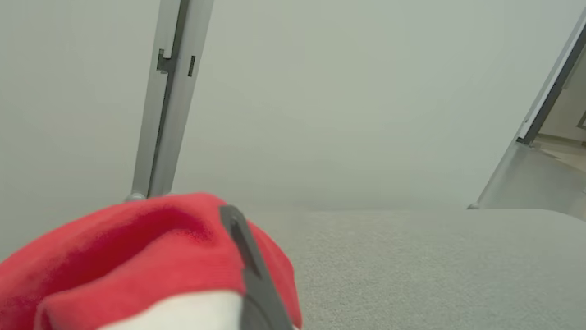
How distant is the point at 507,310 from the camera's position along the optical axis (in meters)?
0.491

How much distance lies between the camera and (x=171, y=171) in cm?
73.8

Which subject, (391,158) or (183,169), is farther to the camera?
(391,158)

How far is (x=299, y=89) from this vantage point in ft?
2.662

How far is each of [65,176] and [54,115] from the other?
0.112m

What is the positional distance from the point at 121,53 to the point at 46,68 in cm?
11.7

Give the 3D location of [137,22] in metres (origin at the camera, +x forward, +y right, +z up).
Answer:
(0.593, -0.236, 0.221)

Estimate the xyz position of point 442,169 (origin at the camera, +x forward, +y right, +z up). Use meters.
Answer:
(1.168, 0.384, -0.015)

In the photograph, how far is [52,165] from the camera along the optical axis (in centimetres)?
60.5

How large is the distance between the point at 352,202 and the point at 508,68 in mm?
499

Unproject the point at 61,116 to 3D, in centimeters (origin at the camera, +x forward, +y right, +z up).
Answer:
(58.4, -36.4, 7.9)

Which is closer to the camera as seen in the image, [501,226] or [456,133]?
[501,226]

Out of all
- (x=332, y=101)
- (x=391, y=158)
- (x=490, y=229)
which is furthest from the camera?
(x=391, y=158)

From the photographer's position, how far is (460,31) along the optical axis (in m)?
0.968

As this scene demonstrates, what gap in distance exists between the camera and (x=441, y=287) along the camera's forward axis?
1.611 feet

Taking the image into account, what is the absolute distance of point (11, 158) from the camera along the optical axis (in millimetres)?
564

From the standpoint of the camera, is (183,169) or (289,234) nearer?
(289,234)

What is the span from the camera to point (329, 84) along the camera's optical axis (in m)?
0.843

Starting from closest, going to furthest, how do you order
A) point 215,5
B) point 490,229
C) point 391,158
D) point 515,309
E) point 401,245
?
1. point 515,309
2. point 401,245
3. point 215,5
4. point 490,229
5. point 391,158

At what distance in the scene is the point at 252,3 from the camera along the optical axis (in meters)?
0.682

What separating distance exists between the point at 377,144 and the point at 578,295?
1.600 feet

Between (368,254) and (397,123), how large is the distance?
55.2cm

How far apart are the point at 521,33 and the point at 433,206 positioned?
1.552ft
